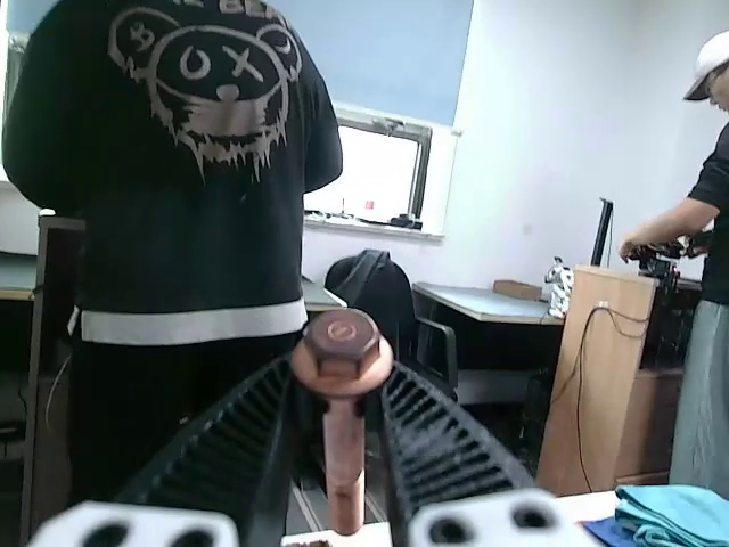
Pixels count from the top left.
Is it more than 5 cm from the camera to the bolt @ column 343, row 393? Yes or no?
yes

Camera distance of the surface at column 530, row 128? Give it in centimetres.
226.6

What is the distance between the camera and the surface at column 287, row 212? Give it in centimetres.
88.5

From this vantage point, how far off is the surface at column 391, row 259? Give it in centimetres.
211.4

